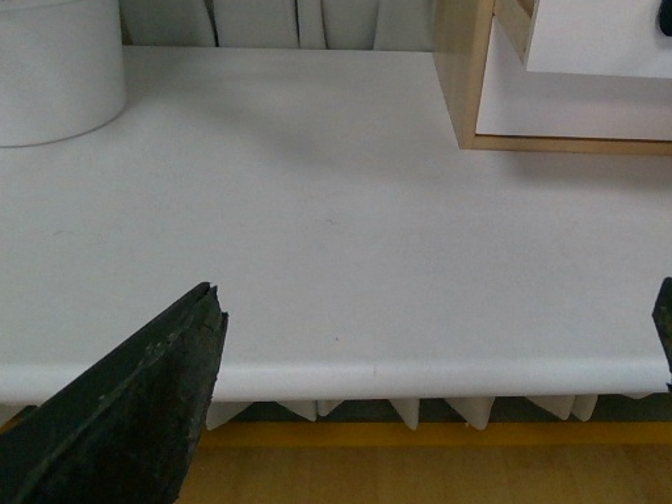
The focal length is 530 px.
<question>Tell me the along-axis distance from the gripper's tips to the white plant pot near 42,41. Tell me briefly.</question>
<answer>Estimated 0.316 m.</answer>
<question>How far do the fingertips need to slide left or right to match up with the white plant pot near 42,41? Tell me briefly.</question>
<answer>0.263 m left or so.</answer>
